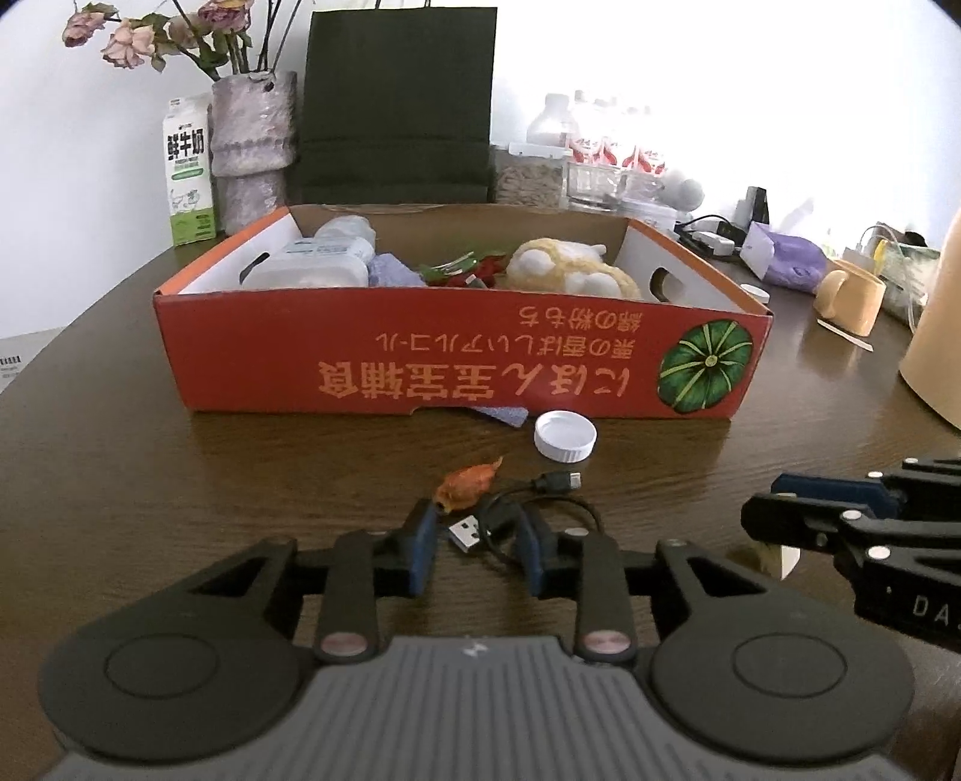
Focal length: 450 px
Q1. If some code reports x(the yellow mug) < x(the yellow plush toy) for this photo, which way across the image, right or left, does its x-axis run?
a. right
b. left
A1. b

Q2. Working left-to-right across the frame, which of the purple packet at (787, 259) and the yellow plush toy gets handled last, the yellow plush toy or the purple packet at (787, 259)?
a. the yellow plush toy
b. the purple packet
A2. b

Q3. If this photo were cropped to just its left half, would most of the yellow mug survive the crop?
a. yes
b. no
A3. b

